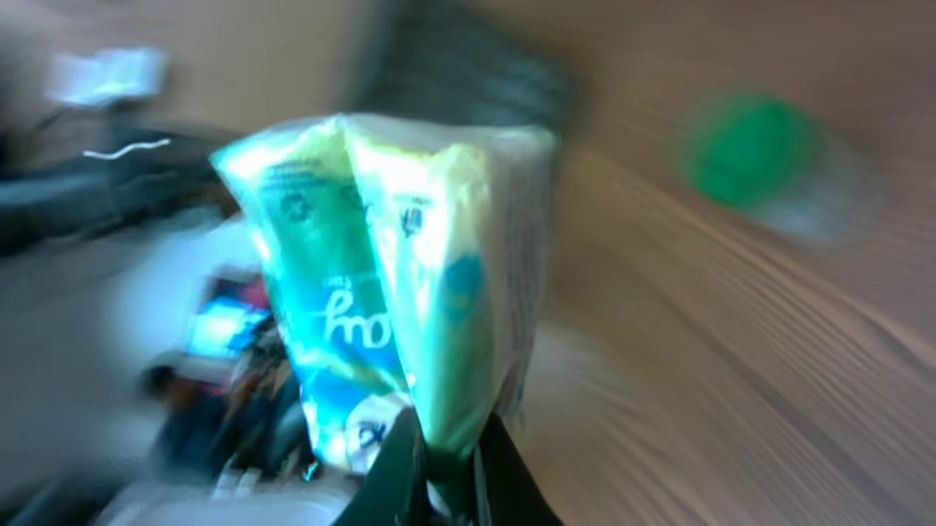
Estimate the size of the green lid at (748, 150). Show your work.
Physical size ≈ 5.6 cm
Endpoints: (704, 125), (795, 177)
Size in pixels = √((795 - 704)² + (177 - 125)²) = 105 px
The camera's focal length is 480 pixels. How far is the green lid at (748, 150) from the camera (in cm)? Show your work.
Distance from the camera = focal length × physical size / size in pixels = 480 × 5.6 / 105 = 25.6 cm
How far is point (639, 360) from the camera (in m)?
0.382
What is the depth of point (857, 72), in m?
0.288
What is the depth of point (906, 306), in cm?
24.0
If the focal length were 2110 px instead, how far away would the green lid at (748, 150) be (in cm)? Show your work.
Distance from the camera = focal length × physical size / size in pixels = 2110 × 5.6 / 105 = 112.5 cm
